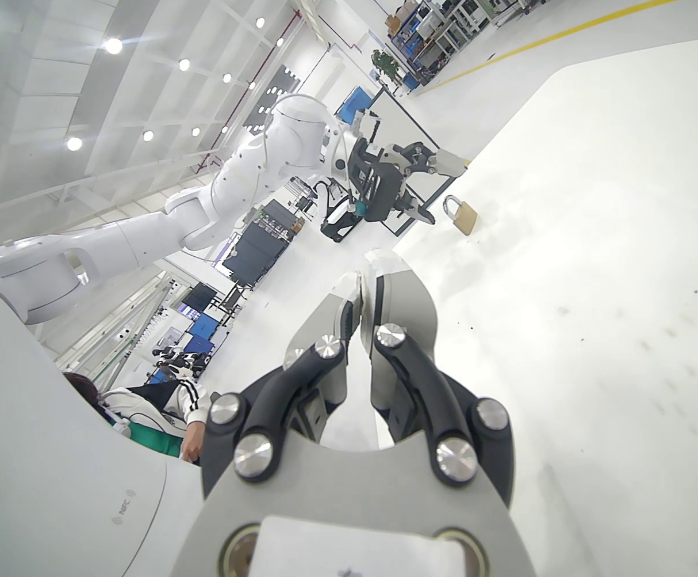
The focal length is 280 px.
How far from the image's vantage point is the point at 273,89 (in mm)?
5410

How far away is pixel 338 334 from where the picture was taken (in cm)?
9.5

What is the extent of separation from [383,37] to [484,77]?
281.9 centimetres

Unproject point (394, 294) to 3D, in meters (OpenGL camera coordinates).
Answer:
(0.016, -0.002, -0.096)

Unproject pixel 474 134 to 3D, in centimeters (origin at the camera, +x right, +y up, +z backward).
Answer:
(113.9, 139.4, -237.3)

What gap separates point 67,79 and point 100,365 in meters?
4.445

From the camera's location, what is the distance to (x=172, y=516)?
0.348m

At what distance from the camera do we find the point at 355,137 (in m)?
0.366

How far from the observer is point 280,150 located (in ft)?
1.264

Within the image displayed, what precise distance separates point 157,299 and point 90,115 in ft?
10.098

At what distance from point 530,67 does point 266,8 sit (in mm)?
5000

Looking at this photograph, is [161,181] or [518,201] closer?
[518,201]

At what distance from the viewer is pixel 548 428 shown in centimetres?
20.5

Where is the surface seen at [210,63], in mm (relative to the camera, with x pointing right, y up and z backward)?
(-2426, 3954, -4316)

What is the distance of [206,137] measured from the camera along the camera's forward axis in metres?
5.671

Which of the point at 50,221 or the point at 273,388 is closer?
the point at 273,388

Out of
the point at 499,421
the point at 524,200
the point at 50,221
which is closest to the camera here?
the point at 499,421

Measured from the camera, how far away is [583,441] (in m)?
0.183

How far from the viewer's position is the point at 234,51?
4.579 m

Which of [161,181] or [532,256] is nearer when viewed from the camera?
[532,256]

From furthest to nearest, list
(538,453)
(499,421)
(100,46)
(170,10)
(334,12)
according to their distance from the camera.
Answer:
(334,12) → (170,10) → (100,46) → (538,453) → (499,421)

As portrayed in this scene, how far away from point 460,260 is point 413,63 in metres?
6.108

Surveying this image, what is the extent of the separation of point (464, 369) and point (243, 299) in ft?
18.042
